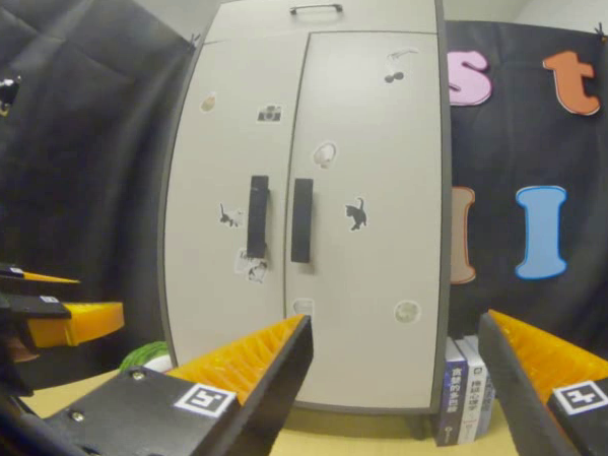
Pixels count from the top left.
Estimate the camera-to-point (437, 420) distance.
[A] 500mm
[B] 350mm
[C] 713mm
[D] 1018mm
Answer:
A
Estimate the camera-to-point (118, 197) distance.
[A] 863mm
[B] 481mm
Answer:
A
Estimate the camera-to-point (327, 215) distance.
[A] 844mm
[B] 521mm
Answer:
B
